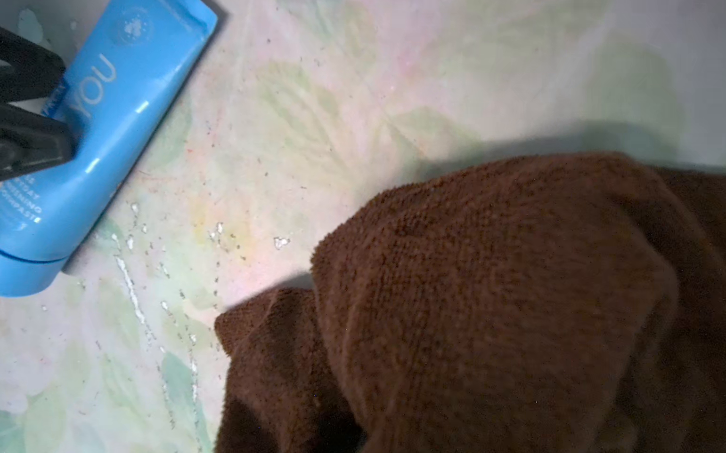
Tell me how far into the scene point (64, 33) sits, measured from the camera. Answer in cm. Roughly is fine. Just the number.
16

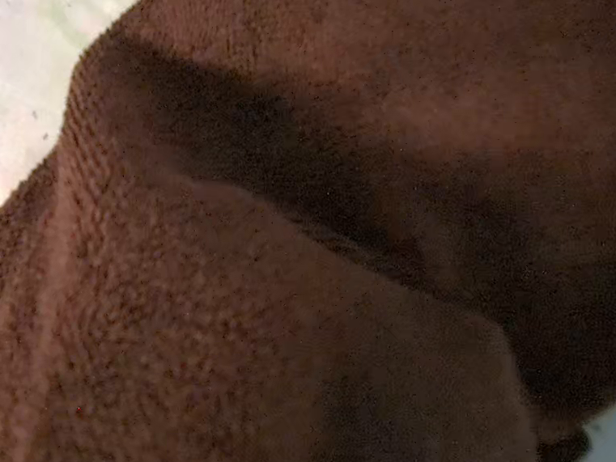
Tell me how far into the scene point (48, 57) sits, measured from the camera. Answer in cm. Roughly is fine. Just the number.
12

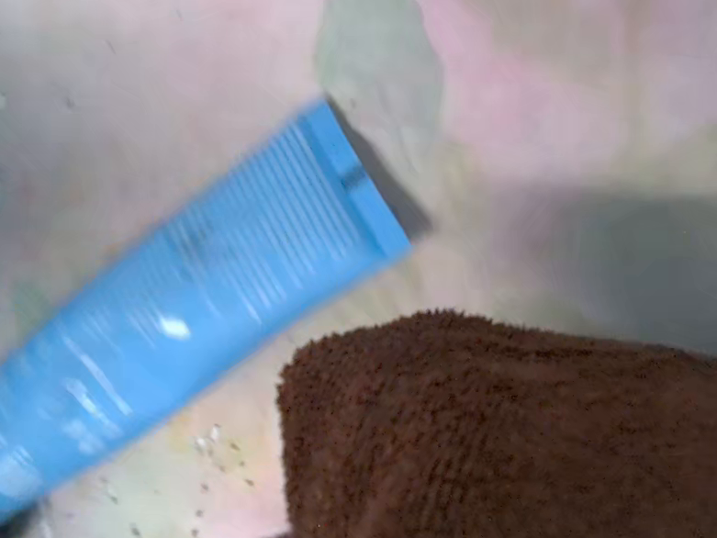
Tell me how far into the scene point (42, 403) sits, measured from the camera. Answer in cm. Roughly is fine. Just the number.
16

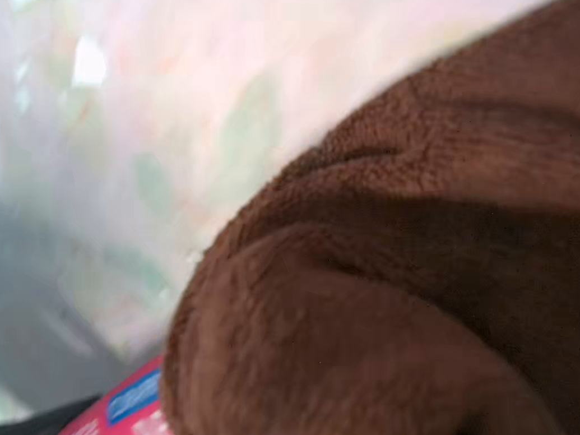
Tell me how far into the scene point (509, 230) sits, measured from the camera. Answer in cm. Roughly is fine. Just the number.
7

